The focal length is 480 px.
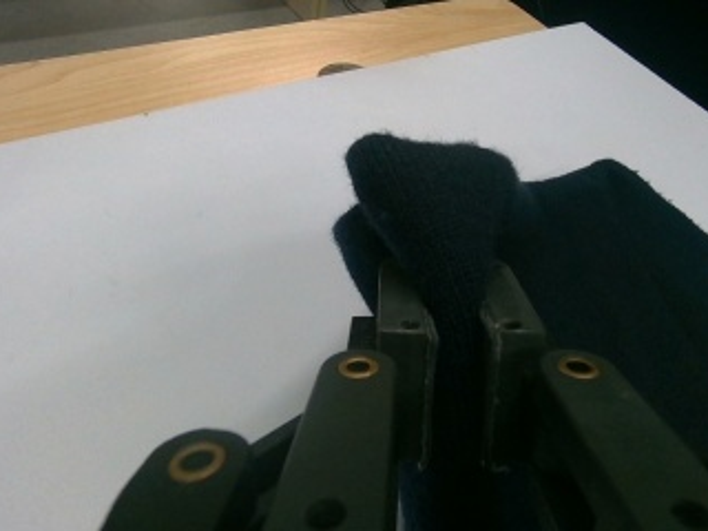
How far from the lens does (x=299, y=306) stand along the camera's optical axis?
208mm

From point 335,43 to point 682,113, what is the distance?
28.6 centimetres

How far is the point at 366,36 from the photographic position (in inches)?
15.49

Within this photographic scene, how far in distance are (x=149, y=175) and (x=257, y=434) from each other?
0.139 metres

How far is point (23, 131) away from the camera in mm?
272

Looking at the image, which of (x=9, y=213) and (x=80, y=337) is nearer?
(x=80, y=337)

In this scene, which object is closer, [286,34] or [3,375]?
[3,375]

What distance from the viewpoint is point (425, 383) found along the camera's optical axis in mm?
81

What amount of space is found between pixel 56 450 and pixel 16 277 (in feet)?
0.244

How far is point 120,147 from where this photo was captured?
0.248 meters

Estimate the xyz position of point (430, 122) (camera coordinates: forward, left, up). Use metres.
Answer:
(0.302, -0.049, 0.091)

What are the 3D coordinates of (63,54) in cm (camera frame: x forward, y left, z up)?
(124.3, 72.2, 52.8)

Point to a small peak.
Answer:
(436, 209)

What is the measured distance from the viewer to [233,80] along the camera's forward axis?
32.8 cm

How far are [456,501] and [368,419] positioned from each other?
3.7 cm

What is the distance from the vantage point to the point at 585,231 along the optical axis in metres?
0.249

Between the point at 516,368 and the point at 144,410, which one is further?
the point at 144,410

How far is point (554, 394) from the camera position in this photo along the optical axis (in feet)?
0.210
